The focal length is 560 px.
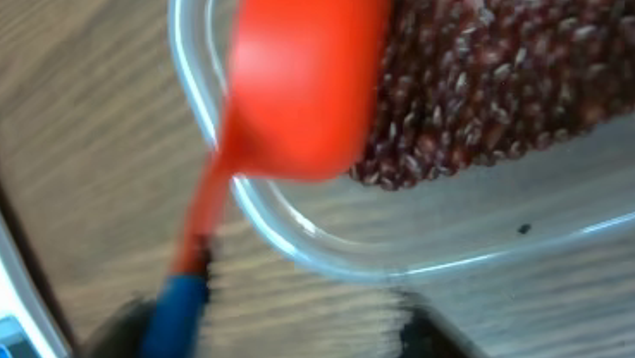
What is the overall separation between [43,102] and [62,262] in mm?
86

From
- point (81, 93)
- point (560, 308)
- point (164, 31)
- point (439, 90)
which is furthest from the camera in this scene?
point (81, 93)

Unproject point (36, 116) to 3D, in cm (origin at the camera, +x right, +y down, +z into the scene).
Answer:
(-14.3, -3.2, 27.6)

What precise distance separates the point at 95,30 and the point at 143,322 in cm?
20.6

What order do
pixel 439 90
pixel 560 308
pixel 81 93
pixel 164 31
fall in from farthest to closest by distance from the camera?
pixel 81 93, pixel 164 31, pixel 560 308, pixel 439 90

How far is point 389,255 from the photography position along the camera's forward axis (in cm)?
15.5

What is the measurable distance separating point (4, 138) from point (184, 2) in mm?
191

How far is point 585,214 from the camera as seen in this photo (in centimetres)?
13.4

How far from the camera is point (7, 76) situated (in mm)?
276

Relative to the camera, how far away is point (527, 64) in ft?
0.56

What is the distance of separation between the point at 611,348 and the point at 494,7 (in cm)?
13.3

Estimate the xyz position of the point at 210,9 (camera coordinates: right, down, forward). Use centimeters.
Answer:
(-3.1, -4.9, 15.6)

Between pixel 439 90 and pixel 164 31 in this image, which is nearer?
pixel 439 90

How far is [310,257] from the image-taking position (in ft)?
0.52

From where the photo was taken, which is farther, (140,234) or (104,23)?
(140,234)

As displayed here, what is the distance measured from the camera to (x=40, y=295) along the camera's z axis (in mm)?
308

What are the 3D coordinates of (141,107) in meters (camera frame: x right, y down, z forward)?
(-0.082, -0.033, 0.254)

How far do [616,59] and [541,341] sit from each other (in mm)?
113

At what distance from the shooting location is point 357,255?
0.16 meters

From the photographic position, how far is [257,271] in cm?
25.7

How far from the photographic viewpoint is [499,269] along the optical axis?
0.22 m

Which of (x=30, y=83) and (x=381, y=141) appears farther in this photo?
(x=30, y=83)

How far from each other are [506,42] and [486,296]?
0.10 meters
